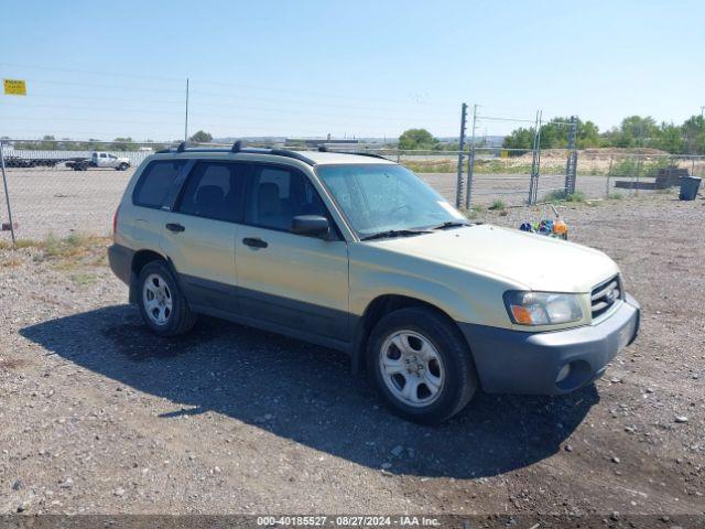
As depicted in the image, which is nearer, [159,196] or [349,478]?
[349,478]

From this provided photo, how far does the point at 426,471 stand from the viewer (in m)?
3.71

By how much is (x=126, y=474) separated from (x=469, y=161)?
45.7ft

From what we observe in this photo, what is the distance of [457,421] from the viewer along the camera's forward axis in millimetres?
4293

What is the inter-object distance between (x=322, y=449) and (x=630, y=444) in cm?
199

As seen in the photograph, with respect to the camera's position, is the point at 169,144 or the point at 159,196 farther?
the point at 169,144

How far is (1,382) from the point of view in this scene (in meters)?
4.95

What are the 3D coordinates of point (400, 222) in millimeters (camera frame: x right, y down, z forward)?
(378, -334, 4898)

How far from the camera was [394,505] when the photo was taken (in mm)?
3371

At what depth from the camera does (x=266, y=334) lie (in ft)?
20.1

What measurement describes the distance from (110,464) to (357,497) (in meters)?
1.53

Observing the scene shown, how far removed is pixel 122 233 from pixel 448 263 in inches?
146

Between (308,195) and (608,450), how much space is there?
9.09 feet

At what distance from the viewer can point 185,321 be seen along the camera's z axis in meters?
5.88

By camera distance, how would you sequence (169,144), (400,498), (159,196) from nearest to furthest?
(400,498), (159,196), (169,144)

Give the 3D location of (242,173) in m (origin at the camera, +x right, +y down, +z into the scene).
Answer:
(-0.94, -0.78, 5.33)

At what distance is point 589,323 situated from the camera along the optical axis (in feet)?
13.3

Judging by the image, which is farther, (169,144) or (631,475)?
(169,144)

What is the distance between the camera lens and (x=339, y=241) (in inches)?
179

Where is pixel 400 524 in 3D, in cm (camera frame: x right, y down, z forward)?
(25, 134, 321)

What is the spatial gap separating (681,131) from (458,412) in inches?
2858

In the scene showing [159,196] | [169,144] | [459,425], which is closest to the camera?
[459,425]

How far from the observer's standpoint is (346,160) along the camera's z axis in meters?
5.34
